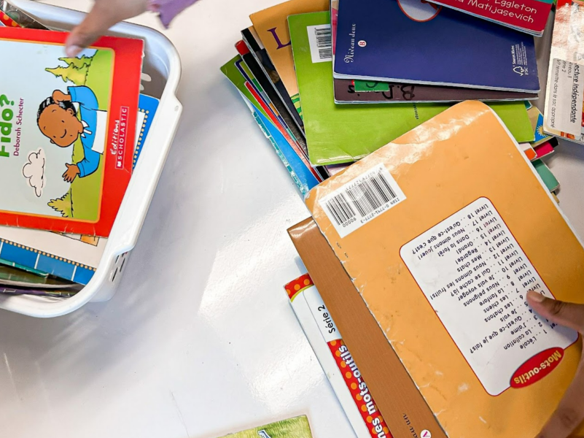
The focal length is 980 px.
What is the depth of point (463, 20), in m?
0.849
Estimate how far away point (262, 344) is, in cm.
79.5
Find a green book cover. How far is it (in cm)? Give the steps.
Pixel: (358, 120)
Edges: (297, 85), (531, 139)
Apparent span = √((531 − 297)² + (139 − 85)²) = 240 px
Real span ≈ 20.3 cm
Depth = focal length × real span ÷ apparent span = 980 × 20.3 ÷ 240 = 82.9 cm
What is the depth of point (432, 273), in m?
0.781
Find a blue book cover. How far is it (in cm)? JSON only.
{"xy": [37, 240], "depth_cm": 77.9}
